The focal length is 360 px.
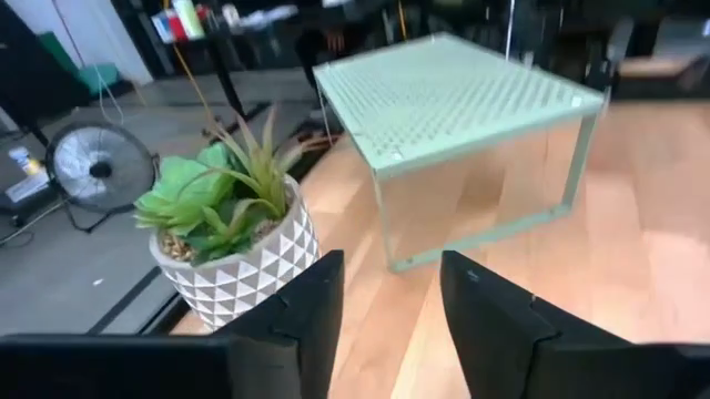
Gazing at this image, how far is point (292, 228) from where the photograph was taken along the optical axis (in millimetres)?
283

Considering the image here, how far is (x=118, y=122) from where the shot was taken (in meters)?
3.613

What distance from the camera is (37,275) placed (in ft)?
6.276

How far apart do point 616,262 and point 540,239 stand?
6.8 centimetres

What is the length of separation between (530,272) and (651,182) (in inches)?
8.00

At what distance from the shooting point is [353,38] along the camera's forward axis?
82.65 inches

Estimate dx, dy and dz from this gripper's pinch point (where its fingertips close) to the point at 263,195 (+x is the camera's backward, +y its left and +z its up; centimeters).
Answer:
(-17.2, 8.4, 2.5)

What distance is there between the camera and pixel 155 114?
3584mm

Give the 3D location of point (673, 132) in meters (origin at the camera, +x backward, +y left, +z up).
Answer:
(-0.476, -0.422, 0.096)

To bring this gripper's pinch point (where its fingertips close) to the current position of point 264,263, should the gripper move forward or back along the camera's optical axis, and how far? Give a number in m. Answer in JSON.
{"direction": "forward", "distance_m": 0.160}

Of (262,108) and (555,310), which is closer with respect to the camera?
(555,310)

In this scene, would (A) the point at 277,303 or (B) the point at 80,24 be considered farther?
(B) the point at 80,24

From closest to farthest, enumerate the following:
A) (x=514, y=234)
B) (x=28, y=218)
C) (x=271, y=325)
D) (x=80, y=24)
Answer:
(x=271, y=325)
(x=514, y=234)
(x=28, y=218)
(x=80, y=24)

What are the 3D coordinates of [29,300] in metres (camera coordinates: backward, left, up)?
(-1.761, 1.628, -0.481)

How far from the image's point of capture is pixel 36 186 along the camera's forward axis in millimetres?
2490

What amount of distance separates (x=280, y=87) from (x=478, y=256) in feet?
11.706

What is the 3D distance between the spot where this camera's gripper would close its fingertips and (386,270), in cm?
27.9

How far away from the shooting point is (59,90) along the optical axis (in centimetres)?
330.9

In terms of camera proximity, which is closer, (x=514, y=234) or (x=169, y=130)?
(x=514, y=234)

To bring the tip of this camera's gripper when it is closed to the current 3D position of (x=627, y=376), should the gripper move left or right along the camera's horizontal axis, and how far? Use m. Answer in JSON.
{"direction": "right", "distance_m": 0.021}

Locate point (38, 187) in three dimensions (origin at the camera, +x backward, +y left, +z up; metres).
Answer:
(-2.490, 2.243, 0.112)

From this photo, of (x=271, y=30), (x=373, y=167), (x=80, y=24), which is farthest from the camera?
(x=80, y=24)

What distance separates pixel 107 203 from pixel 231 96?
4.464 feet

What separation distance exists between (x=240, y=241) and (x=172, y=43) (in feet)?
8.981

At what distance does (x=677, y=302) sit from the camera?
0.969 feet

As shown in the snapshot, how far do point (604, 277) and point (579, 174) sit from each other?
0.108 metres

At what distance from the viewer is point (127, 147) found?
6.832 feet
